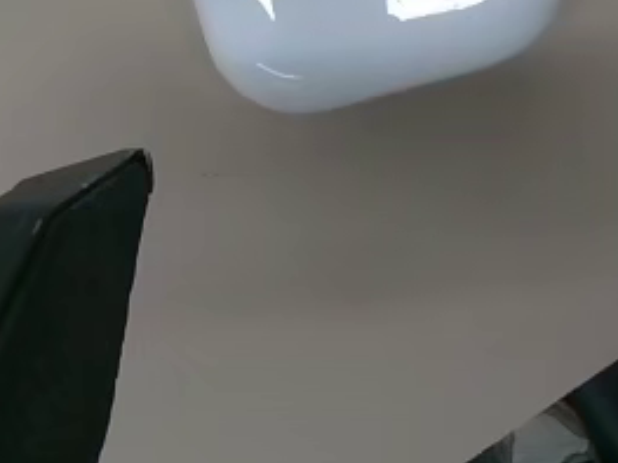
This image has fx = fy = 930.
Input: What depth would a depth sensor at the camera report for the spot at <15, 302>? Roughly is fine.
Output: Roughly 0.07 m
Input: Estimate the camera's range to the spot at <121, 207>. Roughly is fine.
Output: Roughly 0.09 m
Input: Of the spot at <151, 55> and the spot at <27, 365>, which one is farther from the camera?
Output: The spot at <151, 55>
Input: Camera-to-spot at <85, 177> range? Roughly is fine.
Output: Roughly 0.09 m
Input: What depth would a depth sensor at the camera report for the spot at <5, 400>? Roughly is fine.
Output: Roughly 0.07 m
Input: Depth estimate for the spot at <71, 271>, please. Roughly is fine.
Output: Roughly 0.08 m
